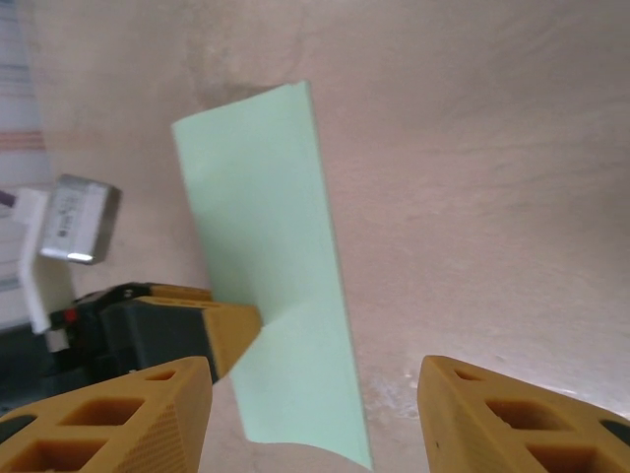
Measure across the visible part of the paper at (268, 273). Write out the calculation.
Actual size ≈ 20.9 cm
Edges: (239, 102), (298, 442)
Apparent size = √((298 − 239)² + (442 − 102)²) = 345 px
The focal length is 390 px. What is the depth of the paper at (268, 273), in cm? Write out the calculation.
Distance from the camera = focal length × actual size / apparent size = 390 × 20.9 / 345 = 23.6 cm
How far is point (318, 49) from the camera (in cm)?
17.1
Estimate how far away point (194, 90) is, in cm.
25.3
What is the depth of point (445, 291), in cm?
14.9
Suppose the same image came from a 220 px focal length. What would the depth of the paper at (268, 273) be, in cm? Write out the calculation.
Distance from the camera = focal length × actual size / apparent size = 220 × 20.9 / 345 = 13.3 cm
